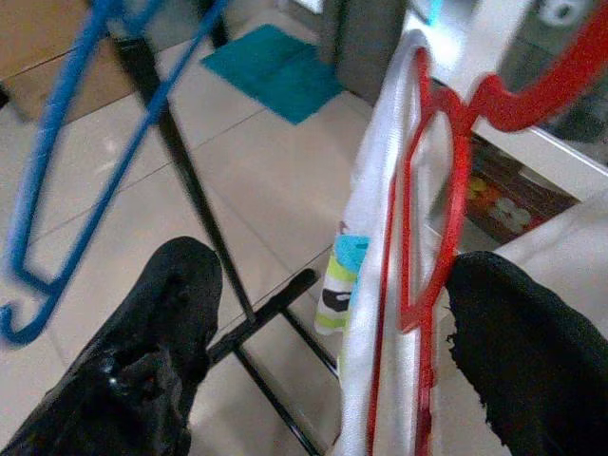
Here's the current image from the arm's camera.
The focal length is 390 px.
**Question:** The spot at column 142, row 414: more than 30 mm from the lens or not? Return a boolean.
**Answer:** true

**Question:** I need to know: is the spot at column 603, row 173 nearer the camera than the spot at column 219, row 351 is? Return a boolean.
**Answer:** true

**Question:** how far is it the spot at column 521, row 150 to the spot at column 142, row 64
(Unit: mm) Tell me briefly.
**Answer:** 572 mm or so.

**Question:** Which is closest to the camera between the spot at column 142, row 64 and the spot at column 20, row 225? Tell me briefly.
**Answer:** The spot at column 20, row 225 is closer to the camera.

